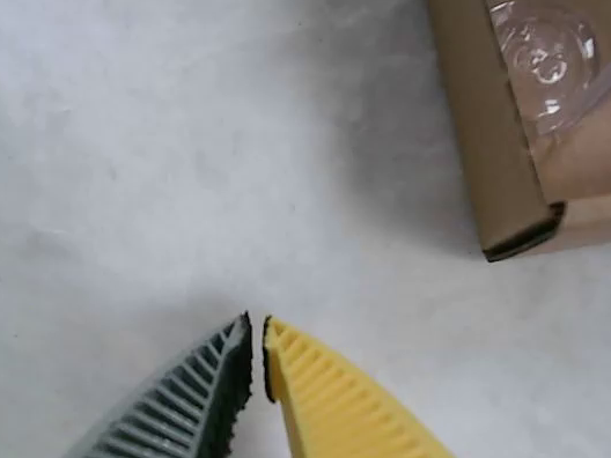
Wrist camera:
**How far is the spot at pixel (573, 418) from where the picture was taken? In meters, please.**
0.137

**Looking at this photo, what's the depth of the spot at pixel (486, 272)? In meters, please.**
0.144

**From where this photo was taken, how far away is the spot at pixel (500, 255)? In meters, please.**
0.135

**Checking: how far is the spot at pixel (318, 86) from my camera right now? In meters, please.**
0.156

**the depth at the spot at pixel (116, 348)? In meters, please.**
0.147

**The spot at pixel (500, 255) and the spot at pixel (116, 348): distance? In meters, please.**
0.108

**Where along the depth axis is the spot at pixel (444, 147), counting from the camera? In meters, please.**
0.150

